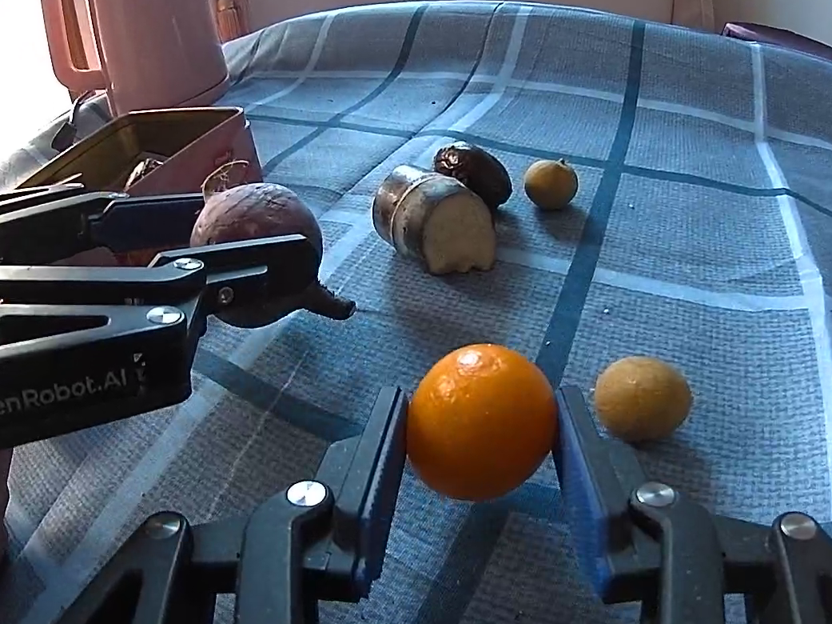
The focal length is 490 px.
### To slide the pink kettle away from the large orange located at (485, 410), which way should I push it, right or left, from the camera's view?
left

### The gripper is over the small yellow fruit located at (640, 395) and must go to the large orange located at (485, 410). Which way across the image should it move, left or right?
left

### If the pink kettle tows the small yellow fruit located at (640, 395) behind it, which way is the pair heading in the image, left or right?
left

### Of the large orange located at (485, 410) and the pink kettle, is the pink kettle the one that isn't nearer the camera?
yes

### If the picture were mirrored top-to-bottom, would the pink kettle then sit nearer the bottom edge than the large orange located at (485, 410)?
yes

